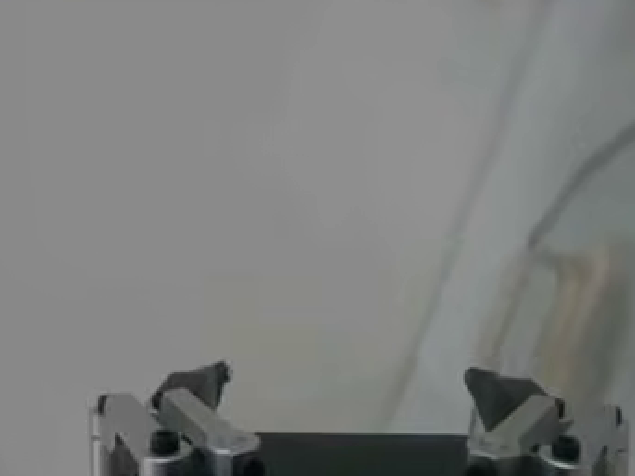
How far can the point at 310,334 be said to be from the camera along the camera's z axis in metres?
0.622

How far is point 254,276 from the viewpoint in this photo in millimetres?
616

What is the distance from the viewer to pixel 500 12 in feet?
1.979

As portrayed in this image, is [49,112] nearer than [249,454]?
No

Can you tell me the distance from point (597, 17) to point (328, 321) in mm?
364

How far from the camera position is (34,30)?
1.929ft

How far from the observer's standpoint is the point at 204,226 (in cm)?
61.0

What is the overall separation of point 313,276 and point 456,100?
0.227m

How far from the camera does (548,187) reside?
458 millimetres

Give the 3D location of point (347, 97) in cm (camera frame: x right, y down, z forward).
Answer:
(3.0, -14.0, 60.4)

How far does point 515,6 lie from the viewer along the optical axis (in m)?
0.604

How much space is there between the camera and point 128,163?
602 millimetres

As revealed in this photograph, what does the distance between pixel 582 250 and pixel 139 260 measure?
413 mm

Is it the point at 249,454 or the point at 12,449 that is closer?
the point at 249,454

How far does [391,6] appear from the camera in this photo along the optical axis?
1.961 feet

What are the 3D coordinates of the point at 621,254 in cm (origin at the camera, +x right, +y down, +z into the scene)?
(17.4, 0.9, 34.6)

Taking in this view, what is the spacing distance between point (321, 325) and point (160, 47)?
318mm

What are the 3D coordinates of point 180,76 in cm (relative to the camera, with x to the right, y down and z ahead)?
(-13.4, -15.8, 59.7)

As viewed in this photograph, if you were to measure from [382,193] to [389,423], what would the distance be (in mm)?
236

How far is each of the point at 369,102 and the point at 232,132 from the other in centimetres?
13.9
